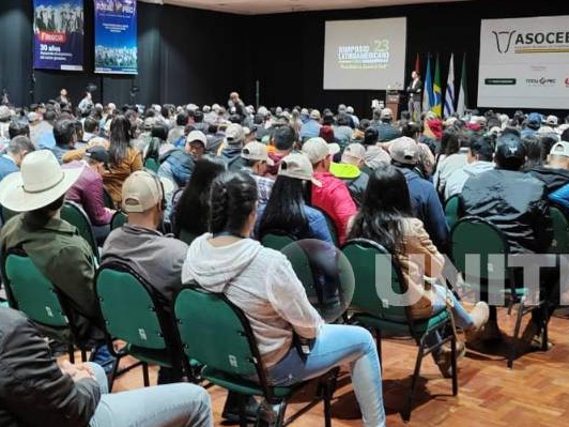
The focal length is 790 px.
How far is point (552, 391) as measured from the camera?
413cm

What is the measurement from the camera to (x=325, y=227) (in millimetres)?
4101

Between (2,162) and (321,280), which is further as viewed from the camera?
(2,162)

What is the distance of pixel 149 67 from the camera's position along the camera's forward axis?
2228 cm

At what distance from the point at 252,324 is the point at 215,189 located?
19.9 inches

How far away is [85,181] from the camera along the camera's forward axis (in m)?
5.22

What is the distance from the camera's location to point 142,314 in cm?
308

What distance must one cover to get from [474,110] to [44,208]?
17.8 m

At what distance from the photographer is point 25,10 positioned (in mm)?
18982

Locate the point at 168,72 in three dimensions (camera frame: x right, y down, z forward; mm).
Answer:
(-3392, -4119, 22906)

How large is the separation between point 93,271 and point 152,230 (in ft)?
1.33

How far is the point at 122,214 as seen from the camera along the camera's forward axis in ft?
16.0

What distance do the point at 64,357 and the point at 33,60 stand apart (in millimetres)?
16311

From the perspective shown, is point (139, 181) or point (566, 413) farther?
point (566, 413)

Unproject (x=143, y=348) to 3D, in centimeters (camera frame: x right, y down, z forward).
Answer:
(-59, 56, 329)

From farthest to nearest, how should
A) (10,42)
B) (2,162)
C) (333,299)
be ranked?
(10,42) → (2,162) → (333,299)

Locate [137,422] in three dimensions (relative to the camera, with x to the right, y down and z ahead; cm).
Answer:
(-43, 61, 228)

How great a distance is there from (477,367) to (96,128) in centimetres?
624

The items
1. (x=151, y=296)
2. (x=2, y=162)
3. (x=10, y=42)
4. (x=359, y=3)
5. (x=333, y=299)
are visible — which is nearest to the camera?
(x=151, y=296)

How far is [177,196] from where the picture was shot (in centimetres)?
489

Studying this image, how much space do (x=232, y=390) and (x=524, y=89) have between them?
19.1 meters

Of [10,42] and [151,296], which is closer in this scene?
[151,296]

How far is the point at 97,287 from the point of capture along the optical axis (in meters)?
3.18
